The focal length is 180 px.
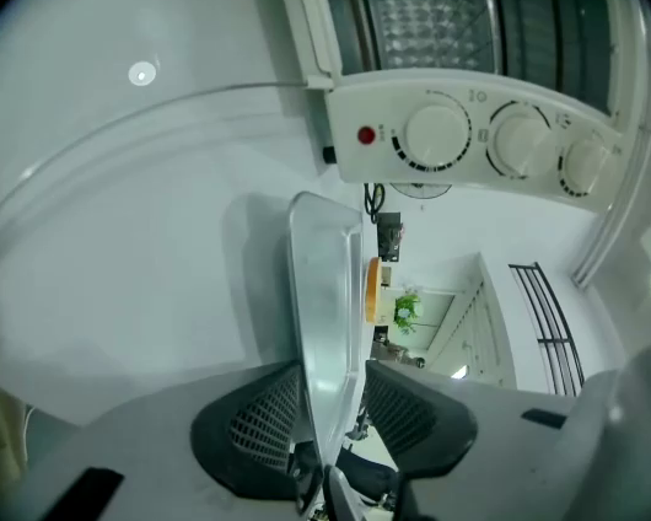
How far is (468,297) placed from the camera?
10.947 ft

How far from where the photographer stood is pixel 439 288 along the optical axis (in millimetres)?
3494

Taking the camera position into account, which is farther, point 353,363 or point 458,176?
point 353,363

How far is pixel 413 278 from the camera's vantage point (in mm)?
3565

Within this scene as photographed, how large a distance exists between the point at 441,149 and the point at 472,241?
3.454m

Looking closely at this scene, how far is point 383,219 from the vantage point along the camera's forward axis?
2.577 m

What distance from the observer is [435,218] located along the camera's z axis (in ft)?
8.601

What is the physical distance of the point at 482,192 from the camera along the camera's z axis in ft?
6.948

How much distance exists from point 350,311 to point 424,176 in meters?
0.220

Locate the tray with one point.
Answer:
(327, 293)

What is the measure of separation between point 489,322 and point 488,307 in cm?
26.9

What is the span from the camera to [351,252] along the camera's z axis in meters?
0.273

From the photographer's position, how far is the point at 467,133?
0.295 feet

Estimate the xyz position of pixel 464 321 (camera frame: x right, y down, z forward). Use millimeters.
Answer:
(3205, 1361, 3495)

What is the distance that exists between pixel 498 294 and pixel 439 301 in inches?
77.77

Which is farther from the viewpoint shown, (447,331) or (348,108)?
(447,331)

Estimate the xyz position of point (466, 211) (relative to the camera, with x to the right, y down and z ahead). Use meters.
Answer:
(2.125, -0.774, 2.379)
